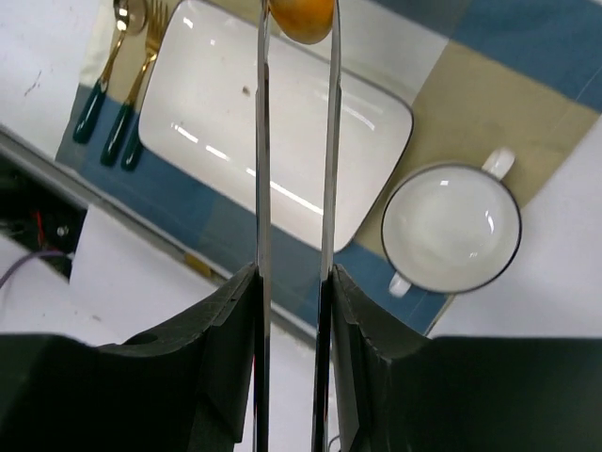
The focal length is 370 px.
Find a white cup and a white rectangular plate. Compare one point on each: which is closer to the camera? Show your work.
White cup: at (452, 223), depth ~ 32.8 cm
White rectangular plate: at (198, 117), depth ~ 37.8 cm
Depths: 32.8 < 37.8
Answer: white cup
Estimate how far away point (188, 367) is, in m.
0.063
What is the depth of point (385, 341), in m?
0.074
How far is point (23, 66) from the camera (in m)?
0.437
